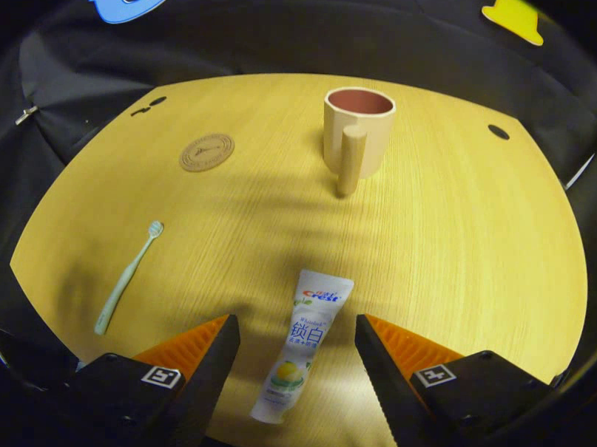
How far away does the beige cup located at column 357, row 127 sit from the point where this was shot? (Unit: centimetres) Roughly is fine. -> About 19cm
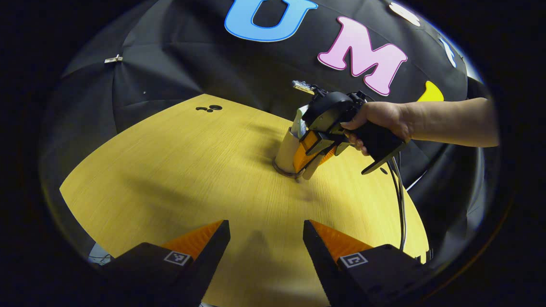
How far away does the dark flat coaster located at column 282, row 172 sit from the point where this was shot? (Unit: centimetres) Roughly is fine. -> About 36cm
